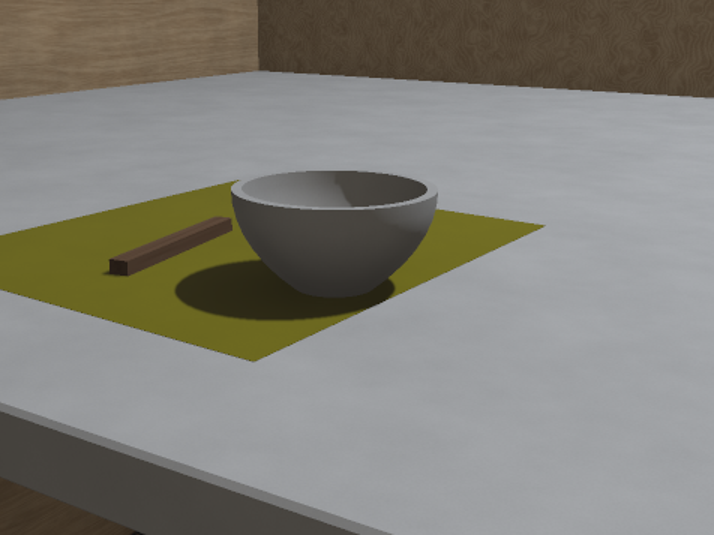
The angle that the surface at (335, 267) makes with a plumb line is 35°.
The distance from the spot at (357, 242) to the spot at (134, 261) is 0.128 m.
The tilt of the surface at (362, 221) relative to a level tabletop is 84°.
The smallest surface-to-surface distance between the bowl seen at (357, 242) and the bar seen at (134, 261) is 0.058 m.
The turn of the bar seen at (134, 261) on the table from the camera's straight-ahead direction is 22°.
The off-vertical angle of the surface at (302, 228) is 11°.
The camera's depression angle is 16°.
